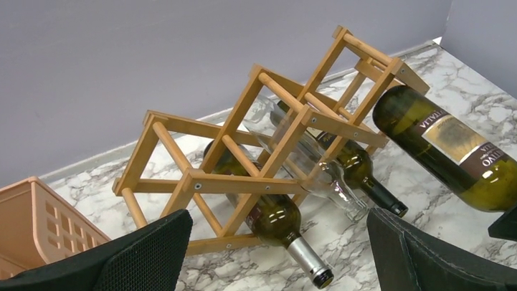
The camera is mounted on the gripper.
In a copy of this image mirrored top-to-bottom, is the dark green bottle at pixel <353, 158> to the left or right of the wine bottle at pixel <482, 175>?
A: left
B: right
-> A: left
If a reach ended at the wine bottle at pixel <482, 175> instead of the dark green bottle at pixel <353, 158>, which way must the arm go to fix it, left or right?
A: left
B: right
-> A: left
